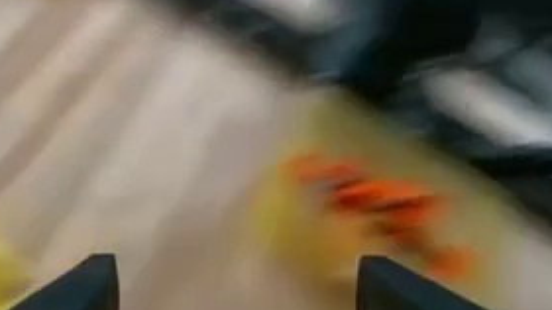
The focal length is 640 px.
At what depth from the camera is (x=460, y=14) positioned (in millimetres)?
561

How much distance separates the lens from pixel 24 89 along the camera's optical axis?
0.468 meters

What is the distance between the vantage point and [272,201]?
0.467 metres

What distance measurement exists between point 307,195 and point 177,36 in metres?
0.230

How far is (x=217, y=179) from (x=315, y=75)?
17.7 centimetres

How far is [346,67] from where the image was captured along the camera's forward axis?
2.038ft

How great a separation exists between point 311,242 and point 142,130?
158 mm

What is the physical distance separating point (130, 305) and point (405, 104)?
36.2cm

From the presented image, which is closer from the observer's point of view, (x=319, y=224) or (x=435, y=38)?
(x=319, y=224)

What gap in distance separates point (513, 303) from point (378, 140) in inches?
7.62

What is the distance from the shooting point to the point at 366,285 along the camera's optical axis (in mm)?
103

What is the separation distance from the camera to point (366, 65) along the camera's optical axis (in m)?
0.622

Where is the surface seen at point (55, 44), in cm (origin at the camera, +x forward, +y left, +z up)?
(51.3, 18.4, 9.3)

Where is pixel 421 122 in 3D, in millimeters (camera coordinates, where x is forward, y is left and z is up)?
(651, -139, 31)

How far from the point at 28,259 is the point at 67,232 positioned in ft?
0.115

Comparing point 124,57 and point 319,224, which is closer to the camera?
point 319,224

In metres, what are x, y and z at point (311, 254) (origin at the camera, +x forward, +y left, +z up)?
(0.483, -0.025, -0.075)

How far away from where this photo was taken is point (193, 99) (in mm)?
552

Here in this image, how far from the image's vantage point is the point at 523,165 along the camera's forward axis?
654 mm

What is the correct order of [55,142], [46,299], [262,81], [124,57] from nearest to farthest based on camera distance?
1. [46,299]
2. [55,142]
3. [124,57]
4. [262,81]

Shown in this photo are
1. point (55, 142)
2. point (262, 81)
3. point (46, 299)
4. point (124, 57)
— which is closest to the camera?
point (46, 299)

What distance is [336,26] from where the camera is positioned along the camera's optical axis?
69.2cm

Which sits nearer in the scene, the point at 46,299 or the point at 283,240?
the point at 46,299
